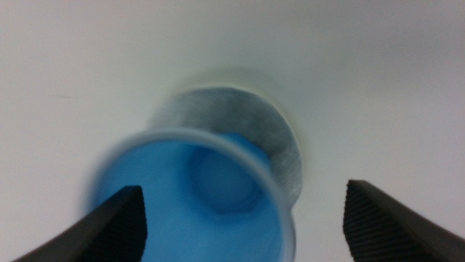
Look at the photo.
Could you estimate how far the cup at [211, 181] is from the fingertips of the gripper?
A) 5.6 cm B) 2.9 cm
A
